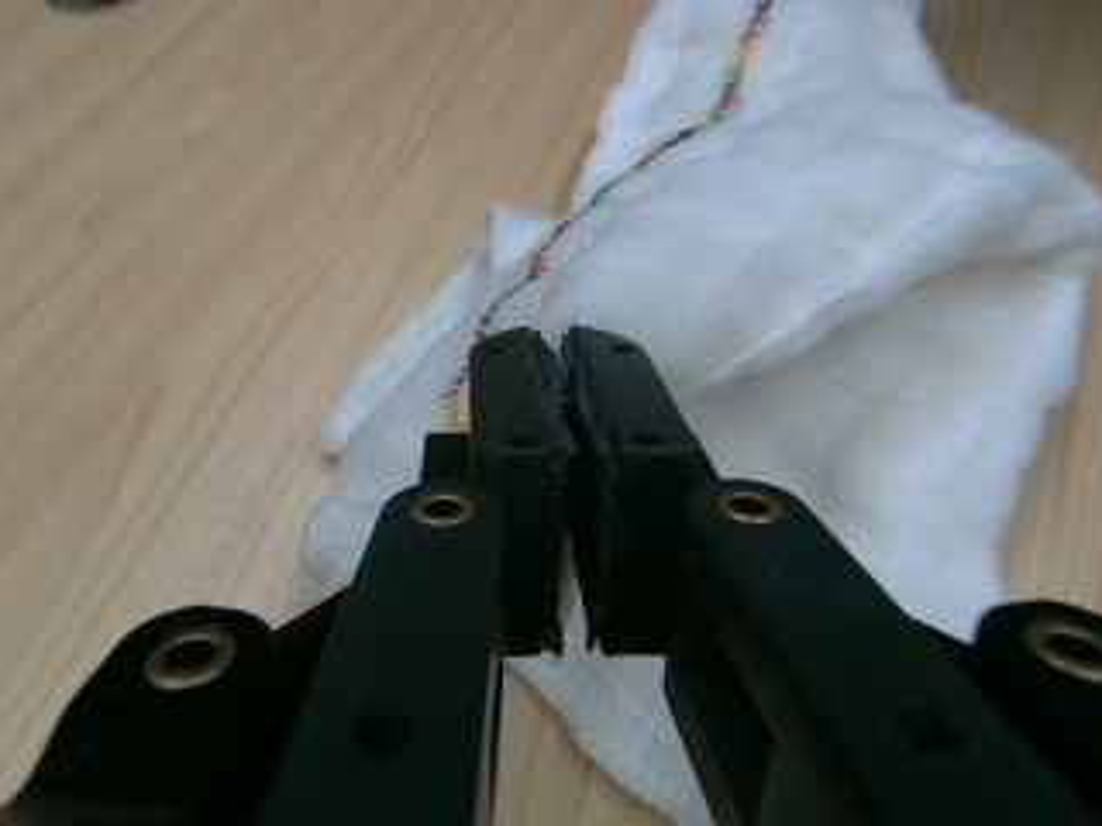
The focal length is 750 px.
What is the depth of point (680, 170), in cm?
14.0
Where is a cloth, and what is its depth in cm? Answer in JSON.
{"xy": [824, 235], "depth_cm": 12.3}
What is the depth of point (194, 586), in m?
0.170
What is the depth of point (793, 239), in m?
0.122
